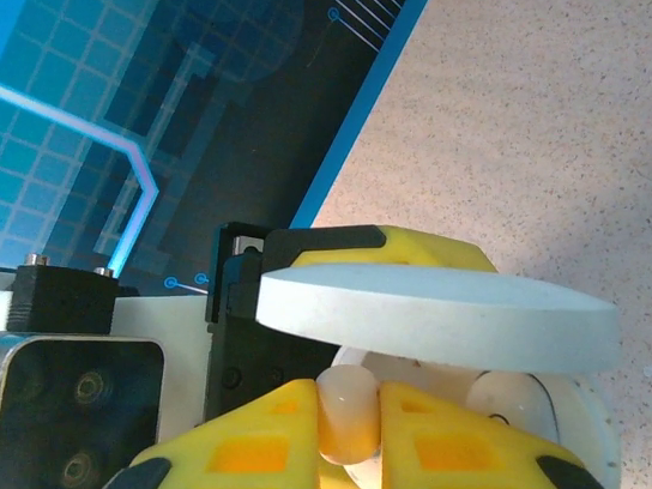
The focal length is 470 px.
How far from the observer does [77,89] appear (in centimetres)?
54.5

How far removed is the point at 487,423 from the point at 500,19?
0.573m

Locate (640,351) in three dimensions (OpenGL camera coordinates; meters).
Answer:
(0.226, -0.077, -0.328)

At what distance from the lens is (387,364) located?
0.100 metres

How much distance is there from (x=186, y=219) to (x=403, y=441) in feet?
2.093

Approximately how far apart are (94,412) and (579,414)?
0.102 metres

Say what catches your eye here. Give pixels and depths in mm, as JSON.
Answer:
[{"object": "white earbud", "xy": [345, 411], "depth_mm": 84}]

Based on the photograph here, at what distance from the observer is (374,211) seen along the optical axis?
59.3 centimetres

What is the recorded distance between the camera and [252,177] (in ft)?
2.270

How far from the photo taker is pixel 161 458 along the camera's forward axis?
2.55 inches

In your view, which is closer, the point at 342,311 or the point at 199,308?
the point at 342,311

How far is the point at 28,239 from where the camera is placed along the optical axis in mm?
579

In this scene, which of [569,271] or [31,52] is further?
[31,52]

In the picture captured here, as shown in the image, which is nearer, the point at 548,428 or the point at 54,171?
the point at 548,428

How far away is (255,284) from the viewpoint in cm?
13.5

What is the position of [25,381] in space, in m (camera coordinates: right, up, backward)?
(-0.062, -0.028, -0.099)

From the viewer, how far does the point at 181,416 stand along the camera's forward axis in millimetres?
150

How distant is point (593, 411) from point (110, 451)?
4.10 inches
